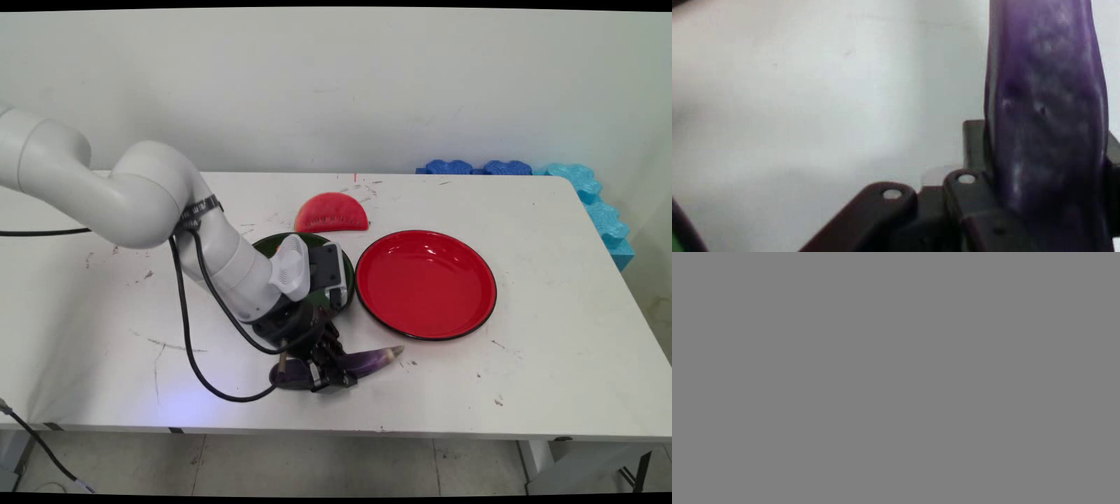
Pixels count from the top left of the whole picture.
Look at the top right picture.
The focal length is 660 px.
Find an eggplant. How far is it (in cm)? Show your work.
Position in the image: (1044, 90)
Opposite edges: (988, 43), (1096, 39)
Size in the image = √((1096 - 988)² + (43 - 39)²) = 108 px
Actual size ≈ 2.6 cm
Depth = focal length × actual size / size in the image = 660 × 2.6 / 108 = 15.9 cm
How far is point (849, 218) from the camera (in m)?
0.14
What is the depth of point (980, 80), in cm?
22.5
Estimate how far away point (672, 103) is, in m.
0.21
